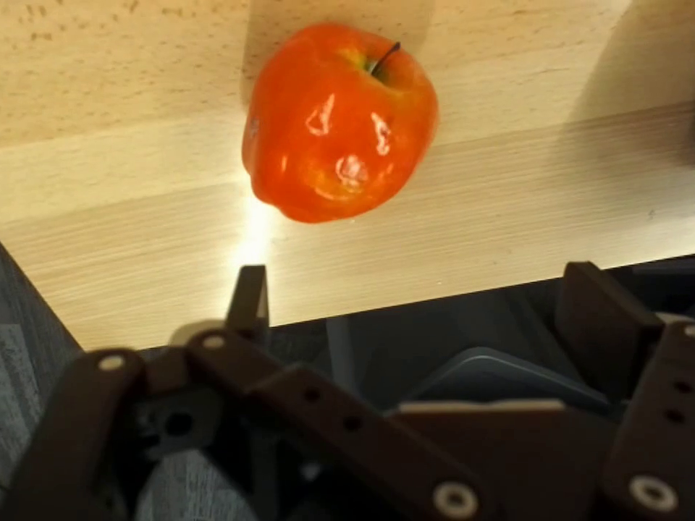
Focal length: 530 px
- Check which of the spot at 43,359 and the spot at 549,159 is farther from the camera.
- The spot at 43,359
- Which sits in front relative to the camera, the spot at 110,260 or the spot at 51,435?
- The spot at 51,435
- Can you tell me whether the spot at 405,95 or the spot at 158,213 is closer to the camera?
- The spot at 405,95
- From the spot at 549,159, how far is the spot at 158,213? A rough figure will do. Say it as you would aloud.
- Twenty-two centimetres
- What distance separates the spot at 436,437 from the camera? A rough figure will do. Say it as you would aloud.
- Eight centimetres
